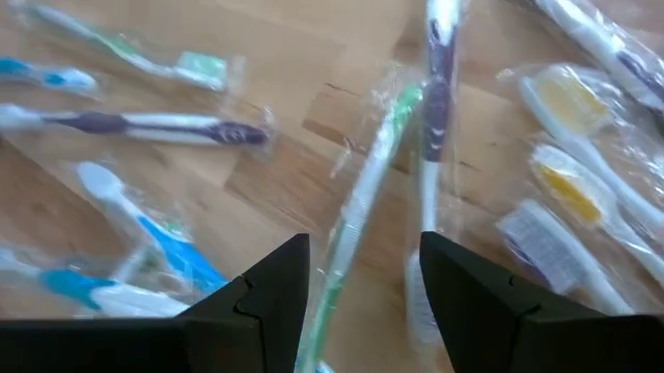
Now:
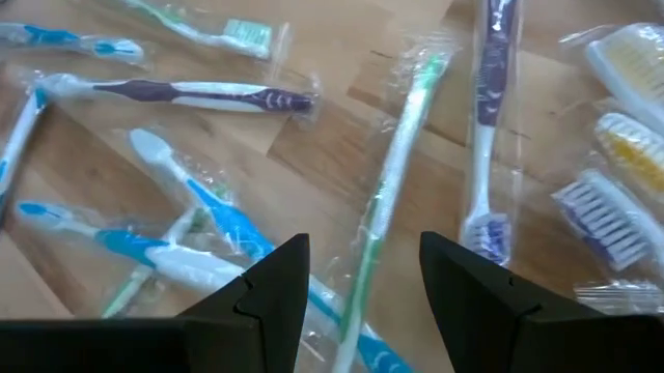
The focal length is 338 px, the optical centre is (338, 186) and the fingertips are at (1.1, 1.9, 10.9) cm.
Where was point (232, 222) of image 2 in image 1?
[186, 259]
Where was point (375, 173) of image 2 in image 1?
[335, 206]
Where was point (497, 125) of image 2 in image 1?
[442, 157]
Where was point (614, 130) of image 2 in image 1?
[545, 162]
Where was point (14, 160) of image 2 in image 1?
out of view
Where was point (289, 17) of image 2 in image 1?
[245, 50]
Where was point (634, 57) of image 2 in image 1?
[560, 94]
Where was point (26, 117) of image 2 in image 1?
out of view
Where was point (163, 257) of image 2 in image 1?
[109, 298]
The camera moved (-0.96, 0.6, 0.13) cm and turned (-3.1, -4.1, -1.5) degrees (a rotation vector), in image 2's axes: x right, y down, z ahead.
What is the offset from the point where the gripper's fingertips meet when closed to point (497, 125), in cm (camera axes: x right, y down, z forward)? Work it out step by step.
Match in image 1: (442, 157)
Lens distortion: small
Without the rotation = (442, 157) rotated by (3.1, 4.1, 1.5) degrees = (471, 141)
Shift in x = 471 - 497 = -26 px
Pixels from centre = 471 - 338 = 133 px
Depth = (focal length * move right - pixels from centre * move ahead) / shift = (338 * (-0.96) - 133 * 0.13) / (-26) = (-324.48 - 17.29) / (-26) = -341.77 / (-26) = 13.1 cm
Right of the camera = (x - centre x) * depth / focal length = (497 - 338) * 13.1 / 338 = 6.2 cm
Down from the camera = (y - centre y) * depth / focal length = (125 - 186) * 13.1 / 338 = -2.4 cm
From the fingertips = (right, down, depth) - fingertips = (6.2, -2.4, 13.1) - (1.1, 1.9, 10.9) = (5.1, -4.3, 2.2) cm
Between the fingers? no
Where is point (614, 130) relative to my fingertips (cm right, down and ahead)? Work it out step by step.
Match in image 1: (545, 162)
Lens distortion: small
Without the rotation = (545, 162) rotated by (3.1, 4.1, 1.5) degrees = (582, 148)
Shift in x = 582 - 614 = -32 px
Pixels from centre = 582 - 338 = 244 px
Depth = (focal length * move right - pixels from centre * move ahead) / shift = (338 * (-0.96) - 244 * 0.13) / (-32) = (-324.48 - 31.72) / (-32) = -356.2 / (-32) = 11.1 cm
Right of the camera = (x - centre x) * depth / focal length = (614 - 338) * 11.1 / 338 = 9.1 cm
Down from the camera = (y - centre y) * depth / focal length = (130 - 186) * 11.1 / 338 = -1.8 cm
From the fingertips = (right, down, depth) - fingertips = (9.1, -1.8, 11.1) - (1.1, 1.9, 10.9) = (8.0, -3.7, 0.2) cm
Between the fingers? no
